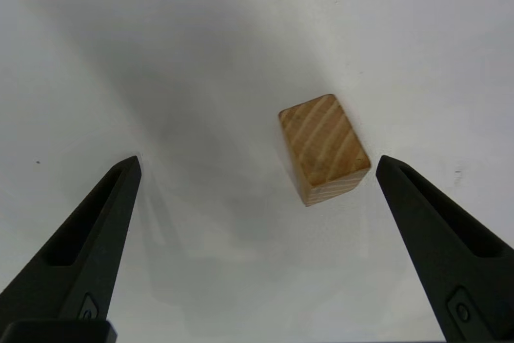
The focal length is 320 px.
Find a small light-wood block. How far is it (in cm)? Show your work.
Location: (329, 157)
Opposite edges: (291, 159), (356, 136)
Size in the image = √((356 − 291)² + (159 − 136)²) = 69 px
Physical size ≈ 2.7 cm
Depth = focal length × physical size ÷ size in the image = 320 × 2.7 ÷ 69 = 12.5 cm
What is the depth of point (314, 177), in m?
0.12
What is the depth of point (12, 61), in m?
0.11
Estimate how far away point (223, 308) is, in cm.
17.3
